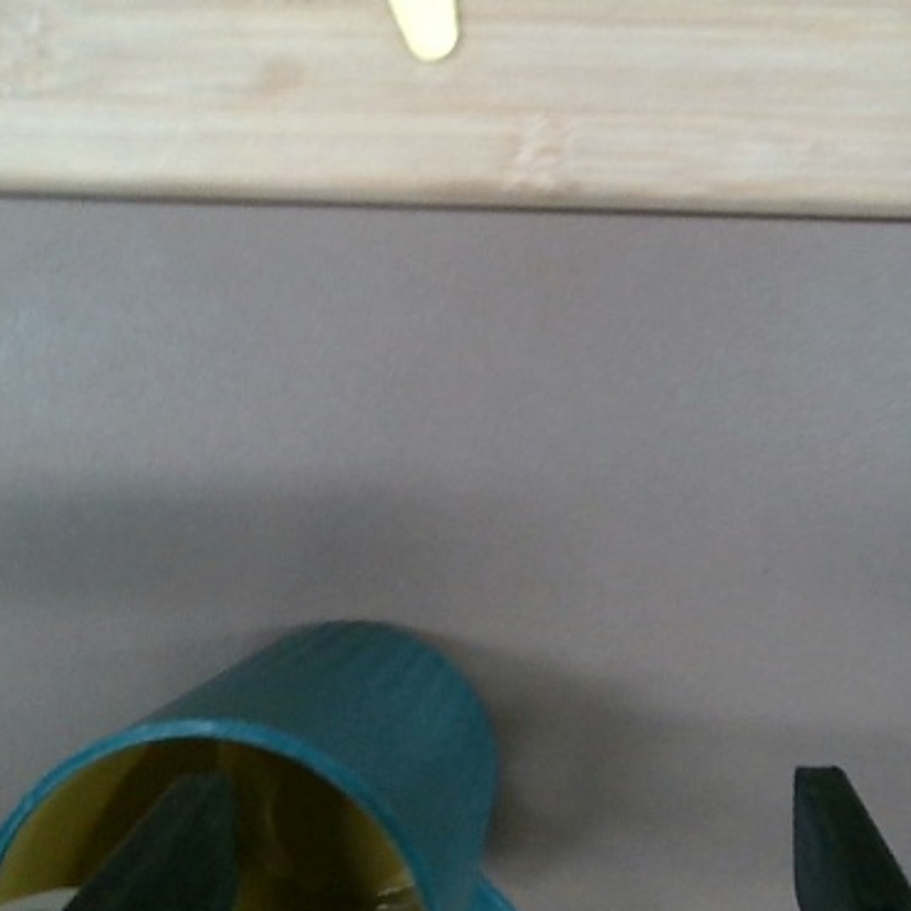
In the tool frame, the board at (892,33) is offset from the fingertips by nine centimetres right, fifteen centimetres up and eight centimetres forward.
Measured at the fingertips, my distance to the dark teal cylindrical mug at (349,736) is three centimetres.
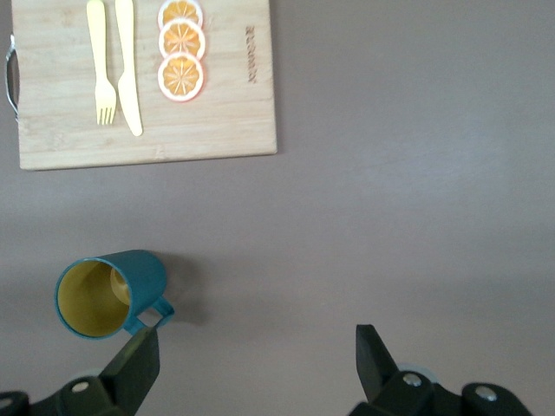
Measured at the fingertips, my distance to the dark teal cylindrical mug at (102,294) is thirty-one centimetres.
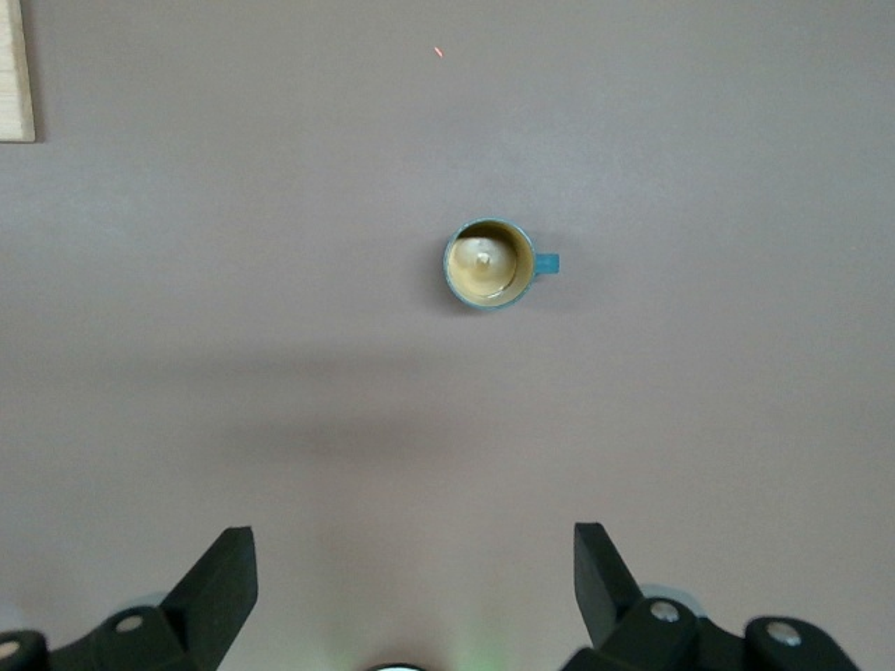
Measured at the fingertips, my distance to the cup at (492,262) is forty-three centimetres.
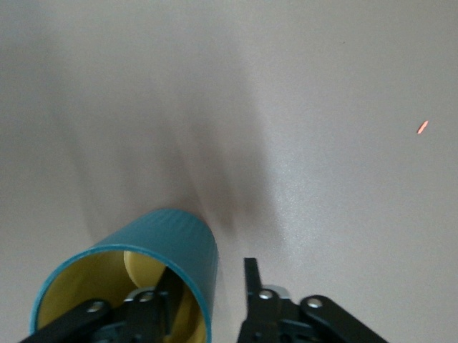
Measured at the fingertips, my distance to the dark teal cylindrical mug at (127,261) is eight centimetres.
